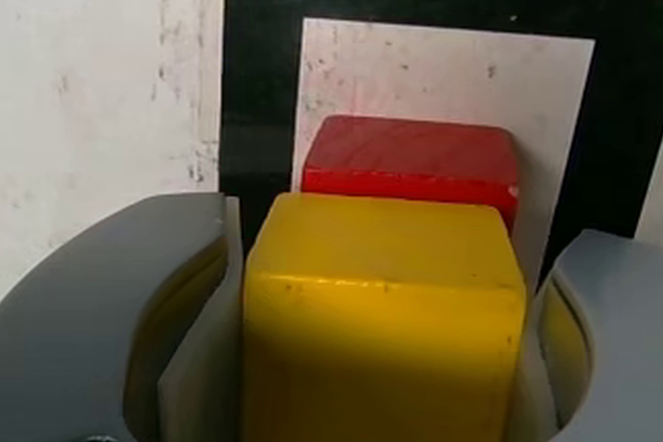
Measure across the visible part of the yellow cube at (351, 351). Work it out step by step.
Real size ≈ 3.6 cm
Endpoints: (244, 344), (514, 363)
Size in pixels = sqrt((514 - 244)^2 + (363 - 344)^2) = 271 px
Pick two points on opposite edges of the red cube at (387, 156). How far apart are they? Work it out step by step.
Real size ≈ 4.0 cm
Endpoints: (314, 143), (517, 181)
Size in pixels = sqrt((517 - 314)^2 + (181 - 143)^2) = 207 px
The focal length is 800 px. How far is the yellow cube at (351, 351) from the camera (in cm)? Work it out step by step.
Distance from the camera = focal length * real size / size in pixels = 800 * 3.6 / 271 = 10.6 cm
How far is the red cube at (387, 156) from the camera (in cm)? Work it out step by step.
Distance from the camera = focal length * real size / size in pixels = 800 * 4.0 / 207 = 15.5 cm
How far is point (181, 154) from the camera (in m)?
0.198
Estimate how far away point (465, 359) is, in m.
0.105
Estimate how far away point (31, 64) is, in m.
0.196
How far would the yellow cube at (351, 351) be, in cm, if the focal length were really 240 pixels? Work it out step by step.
Distance from the camera = focal length * real size / size in pixels = 240 * 3.6 / 271 = 3.2 cm
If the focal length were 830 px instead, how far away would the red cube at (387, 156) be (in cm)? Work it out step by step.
Distance from the camera = focal length * real size / size in pixels = 830 * 4.0 / 207 = 16.0 cm
